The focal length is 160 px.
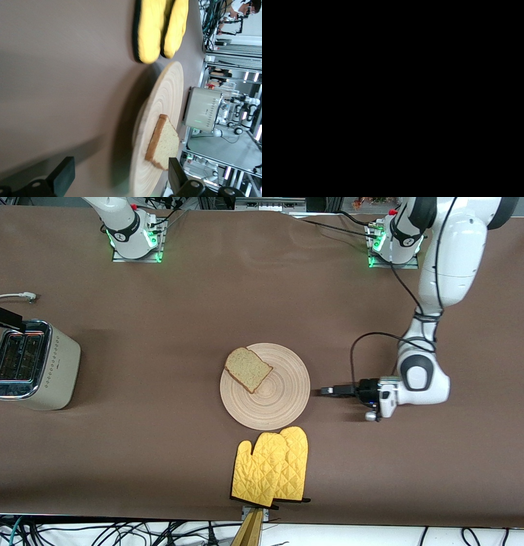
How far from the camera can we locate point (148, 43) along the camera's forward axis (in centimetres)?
22.2

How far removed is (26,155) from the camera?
0.377 feet

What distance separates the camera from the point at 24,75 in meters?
0.102

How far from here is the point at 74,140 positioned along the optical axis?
15.7 cm

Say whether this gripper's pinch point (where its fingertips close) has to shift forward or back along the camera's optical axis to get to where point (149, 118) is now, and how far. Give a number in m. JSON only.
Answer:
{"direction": "forward", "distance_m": 0.052}

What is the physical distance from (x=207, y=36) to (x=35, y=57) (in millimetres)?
1199

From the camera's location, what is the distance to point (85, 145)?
174 mm

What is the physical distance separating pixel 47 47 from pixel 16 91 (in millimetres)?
36

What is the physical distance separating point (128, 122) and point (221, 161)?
7.419 ft

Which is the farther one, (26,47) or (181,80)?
(181,80)

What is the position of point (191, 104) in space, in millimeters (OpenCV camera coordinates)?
(342, 24, 915)

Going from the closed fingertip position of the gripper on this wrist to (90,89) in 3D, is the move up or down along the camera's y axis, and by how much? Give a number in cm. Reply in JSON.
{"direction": "up", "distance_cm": 7.3}

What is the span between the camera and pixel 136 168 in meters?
0.213

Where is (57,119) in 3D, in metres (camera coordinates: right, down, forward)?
(-0.063, 0.016, 0.133)

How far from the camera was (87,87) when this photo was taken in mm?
157

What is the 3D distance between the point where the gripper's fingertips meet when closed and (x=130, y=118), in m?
0.104

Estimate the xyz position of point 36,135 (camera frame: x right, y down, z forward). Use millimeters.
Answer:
(-72, 26, 119)

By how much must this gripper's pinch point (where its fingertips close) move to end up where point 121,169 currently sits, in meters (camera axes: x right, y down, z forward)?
(-0.008, 0.060, 0.114)

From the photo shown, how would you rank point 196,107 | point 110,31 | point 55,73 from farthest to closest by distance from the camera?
point 196,107 > point 110,31 > point 55,73

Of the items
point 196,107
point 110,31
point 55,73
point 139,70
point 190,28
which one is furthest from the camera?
point 196,107

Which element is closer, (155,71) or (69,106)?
(69,106)

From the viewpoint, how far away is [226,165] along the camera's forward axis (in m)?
2.008

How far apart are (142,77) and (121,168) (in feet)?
0.535

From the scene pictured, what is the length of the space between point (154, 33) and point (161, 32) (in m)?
0.034

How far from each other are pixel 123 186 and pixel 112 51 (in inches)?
10.00

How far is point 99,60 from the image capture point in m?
0.165

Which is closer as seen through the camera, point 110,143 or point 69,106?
point 69,106
